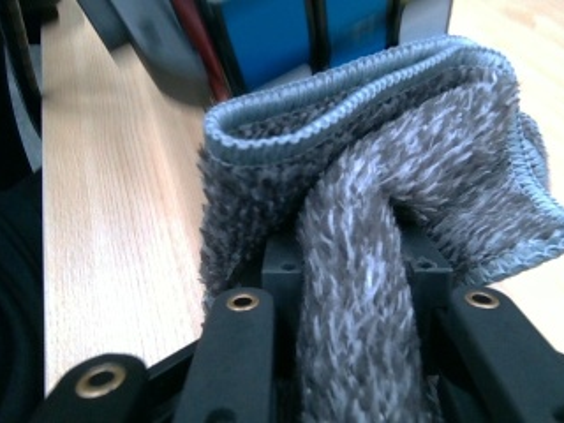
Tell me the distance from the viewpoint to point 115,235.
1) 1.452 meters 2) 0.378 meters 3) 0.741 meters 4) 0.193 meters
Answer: 4
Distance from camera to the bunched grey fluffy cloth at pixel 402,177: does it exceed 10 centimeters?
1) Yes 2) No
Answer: 2
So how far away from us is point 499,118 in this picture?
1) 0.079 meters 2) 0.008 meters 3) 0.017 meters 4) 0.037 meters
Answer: 1
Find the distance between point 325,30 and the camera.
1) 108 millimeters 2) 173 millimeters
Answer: 1
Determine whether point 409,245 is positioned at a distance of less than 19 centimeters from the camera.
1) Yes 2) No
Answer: 1
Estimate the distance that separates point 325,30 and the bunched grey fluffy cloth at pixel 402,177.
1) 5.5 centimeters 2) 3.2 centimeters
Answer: 1
